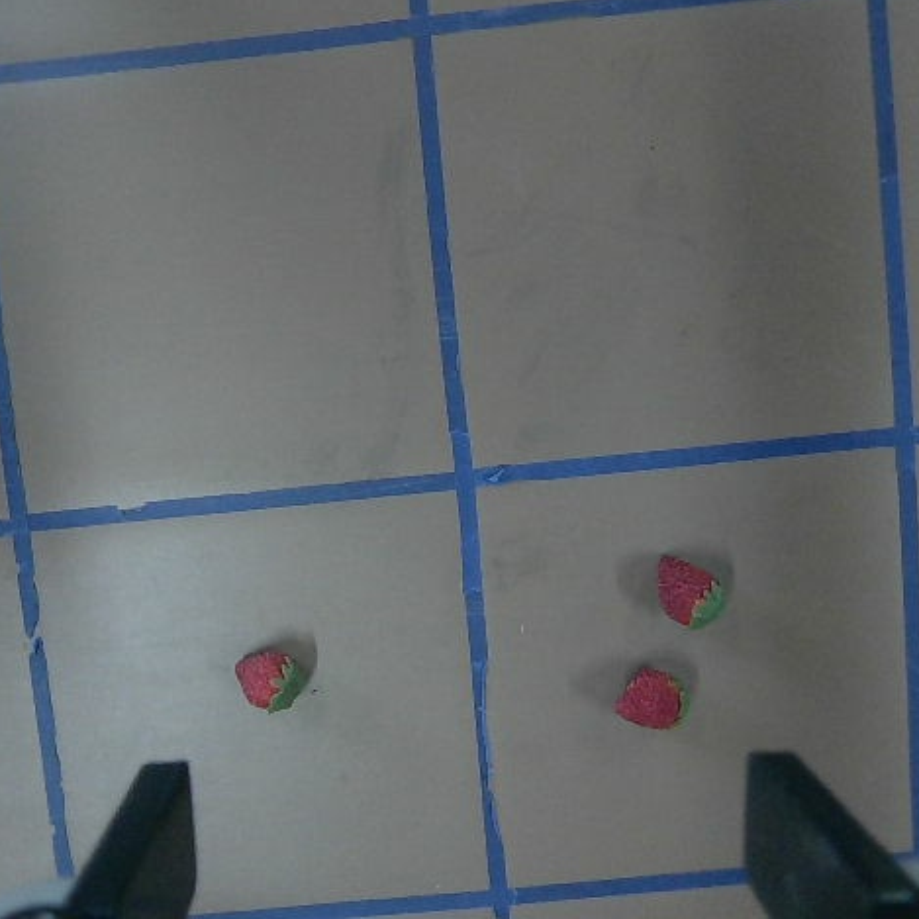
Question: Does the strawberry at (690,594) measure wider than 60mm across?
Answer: No.

